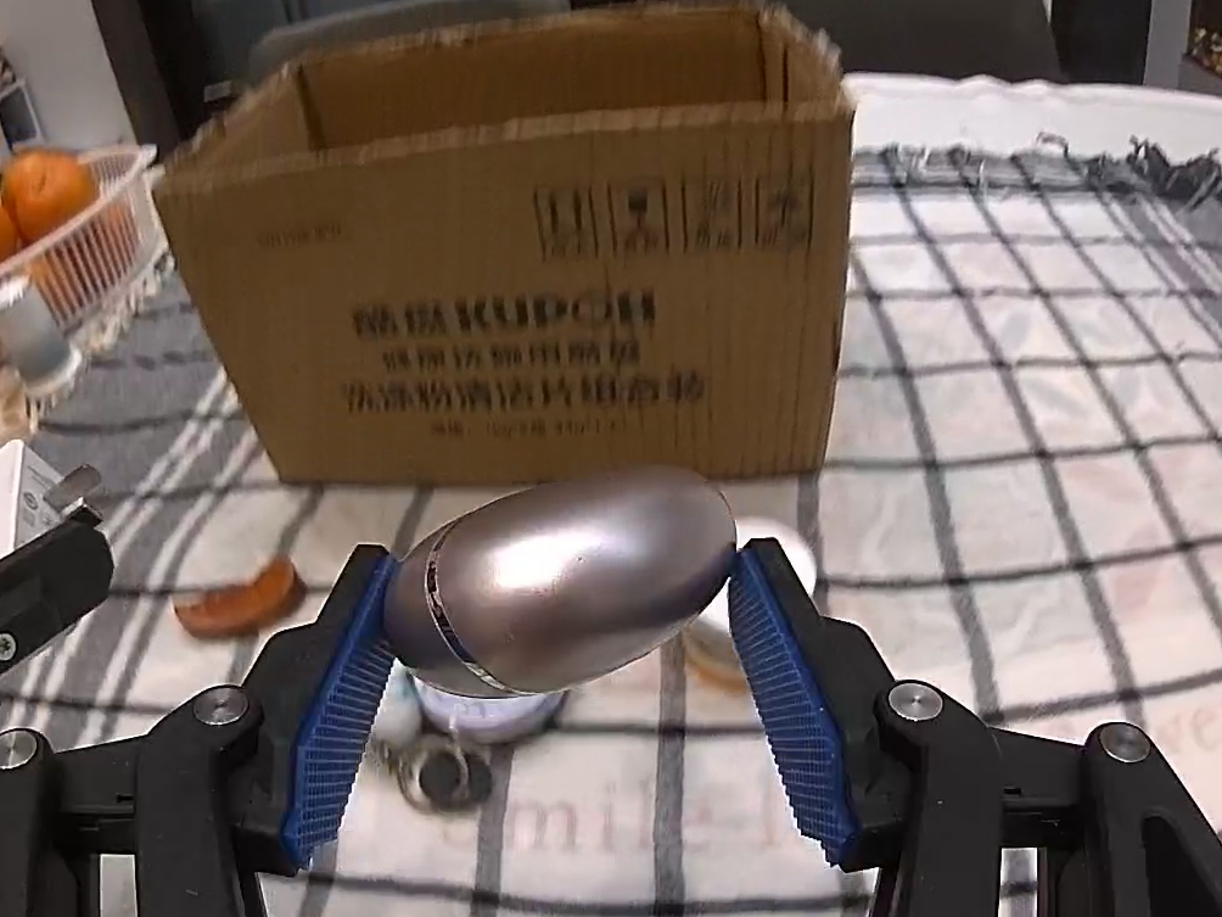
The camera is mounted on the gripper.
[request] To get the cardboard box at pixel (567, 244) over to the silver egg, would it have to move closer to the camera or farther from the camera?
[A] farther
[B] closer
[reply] B
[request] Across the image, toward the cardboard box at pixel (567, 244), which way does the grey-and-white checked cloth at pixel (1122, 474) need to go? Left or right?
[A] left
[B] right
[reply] A
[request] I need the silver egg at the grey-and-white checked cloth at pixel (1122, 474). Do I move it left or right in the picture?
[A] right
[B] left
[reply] A
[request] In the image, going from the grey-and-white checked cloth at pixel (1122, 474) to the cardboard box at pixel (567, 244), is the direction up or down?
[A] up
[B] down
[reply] A
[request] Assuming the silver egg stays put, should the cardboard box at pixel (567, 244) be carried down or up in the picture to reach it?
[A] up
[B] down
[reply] B
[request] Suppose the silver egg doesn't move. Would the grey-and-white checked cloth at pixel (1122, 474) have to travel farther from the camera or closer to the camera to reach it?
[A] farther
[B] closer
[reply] B
